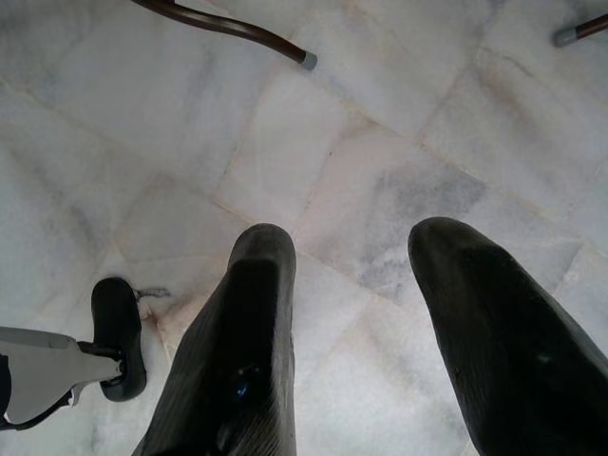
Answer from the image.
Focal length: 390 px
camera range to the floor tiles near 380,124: 65.8 centimetres
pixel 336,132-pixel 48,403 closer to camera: pixel 48,403
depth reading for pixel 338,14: 67.1 centimetres
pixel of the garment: garment not visible
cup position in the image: no cup in view
